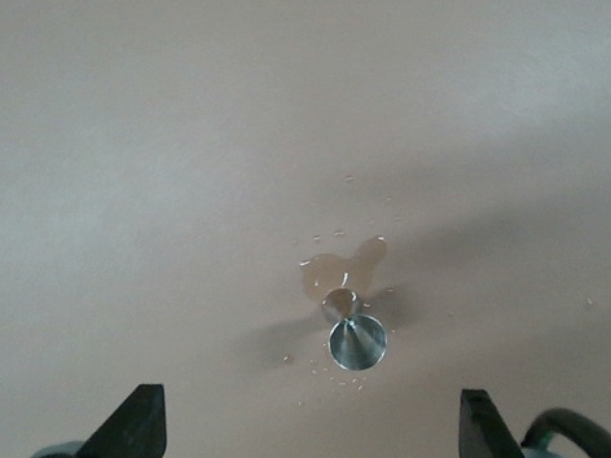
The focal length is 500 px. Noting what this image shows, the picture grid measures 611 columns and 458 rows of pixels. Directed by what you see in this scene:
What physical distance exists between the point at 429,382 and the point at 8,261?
0.446 metres

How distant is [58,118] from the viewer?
503mm

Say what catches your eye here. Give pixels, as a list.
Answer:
- silvery hourglass measure (354,338)

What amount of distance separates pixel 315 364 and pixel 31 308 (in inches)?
11.36

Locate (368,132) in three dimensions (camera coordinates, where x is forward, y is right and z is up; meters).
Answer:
(0.513, 0.065, 0.099)

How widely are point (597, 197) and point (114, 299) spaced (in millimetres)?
523

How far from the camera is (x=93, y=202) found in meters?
0.510

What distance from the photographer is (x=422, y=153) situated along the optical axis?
516 millimetres

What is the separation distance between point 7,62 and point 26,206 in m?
0.138

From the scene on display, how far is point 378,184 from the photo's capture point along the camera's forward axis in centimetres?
51.7

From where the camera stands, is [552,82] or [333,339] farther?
[552,82]

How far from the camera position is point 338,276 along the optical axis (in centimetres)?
52.4

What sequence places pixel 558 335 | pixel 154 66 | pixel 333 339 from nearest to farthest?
1. pixel 333 339
2. pixel 154 66
3. pixel 558 335

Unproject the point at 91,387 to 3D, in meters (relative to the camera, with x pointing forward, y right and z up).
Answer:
(0.525, -0.216, -0.161)

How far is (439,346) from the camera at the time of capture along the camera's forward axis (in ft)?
1.752

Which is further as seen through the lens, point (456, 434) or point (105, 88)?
point (456, 434)

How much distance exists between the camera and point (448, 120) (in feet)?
1.687

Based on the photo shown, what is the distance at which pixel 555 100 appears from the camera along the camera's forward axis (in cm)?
51.6
